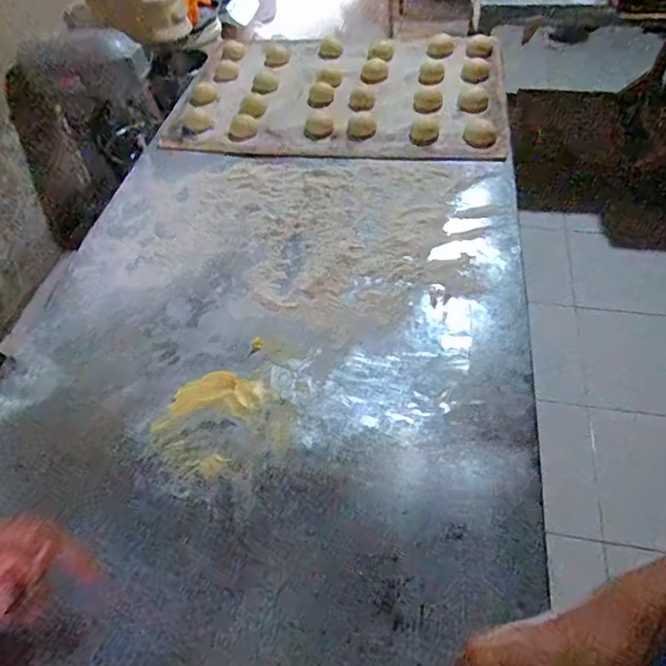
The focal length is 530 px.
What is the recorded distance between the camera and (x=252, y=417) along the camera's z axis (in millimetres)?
576

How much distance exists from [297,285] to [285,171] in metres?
0.278

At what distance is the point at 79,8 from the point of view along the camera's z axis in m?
2.076

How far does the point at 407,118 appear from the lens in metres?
0.935

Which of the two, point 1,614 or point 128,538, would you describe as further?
point 128,538

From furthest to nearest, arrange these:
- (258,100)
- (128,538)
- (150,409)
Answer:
(258,100) > (150,409) > (128,538)

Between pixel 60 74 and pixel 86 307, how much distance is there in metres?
1.802

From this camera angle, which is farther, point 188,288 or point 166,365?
point 188,288

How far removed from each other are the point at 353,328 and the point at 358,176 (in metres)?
0.319

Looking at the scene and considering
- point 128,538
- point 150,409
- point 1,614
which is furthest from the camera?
point 150,409

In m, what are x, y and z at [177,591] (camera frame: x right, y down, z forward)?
(-0.139, 0.230, 0.469)

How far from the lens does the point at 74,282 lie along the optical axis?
74.2 centimetres

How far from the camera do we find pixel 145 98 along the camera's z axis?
2085mm

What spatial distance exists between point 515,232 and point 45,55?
2.102 meters

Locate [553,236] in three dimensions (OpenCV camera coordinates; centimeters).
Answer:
(25.8, -11.4, 61.5)

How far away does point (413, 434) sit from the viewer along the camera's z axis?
55.9 cm

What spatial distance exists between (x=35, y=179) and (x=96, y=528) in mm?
1974

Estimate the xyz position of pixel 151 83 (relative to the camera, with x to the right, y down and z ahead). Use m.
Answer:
(-0.736, -1.013, 2.131)

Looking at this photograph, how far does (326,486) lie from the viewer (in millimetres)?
524

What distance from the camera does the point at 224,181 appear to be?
0.878 metres

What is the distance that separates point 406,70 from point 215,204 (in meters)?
0.503

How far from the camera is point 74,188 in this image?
212.3 cm

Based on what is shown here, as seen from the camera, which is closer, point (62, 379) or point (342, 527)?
point (342, 527)
